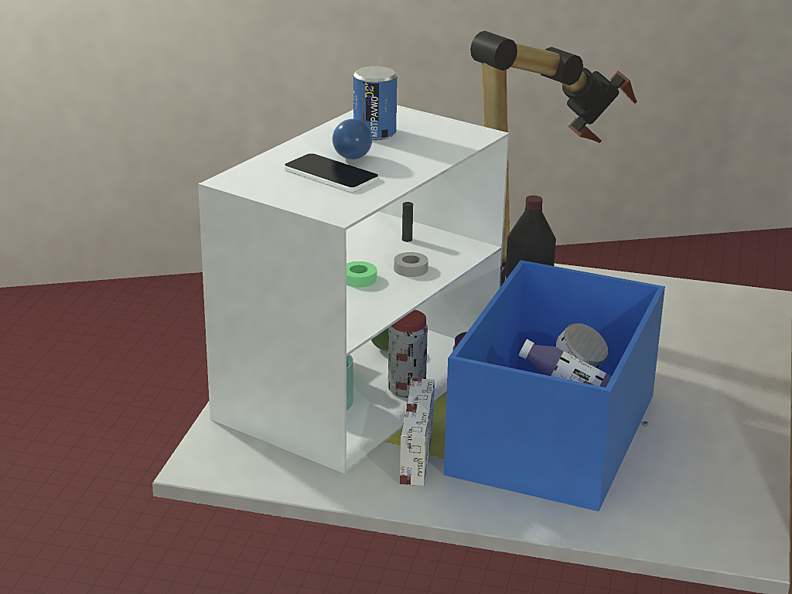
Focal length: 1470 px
### How much distance separates the camera from the can @ (584,344)? [feet] No need to be exact.
8 feet.

### If you measured from the camera, would the ball @ (352,138) or the surface at (323,5) be closer?
The ball @ (352,138).

### Which is farther out, the surface at (94,40) or the surface at (591,503)?
The surface at (94,40).

### I'd like the distance from the camera to the surface at (0,332). [feet] No need to be exact.
15 feet.

### How much distance lies between the surface at (118,567) and the ball @ (352,138), point to point? [feet] No need to be exact.
5 feet.

### Which is at less depth: the surface at (118,567) or the surface at (305,37)?
The surface at (118,567).

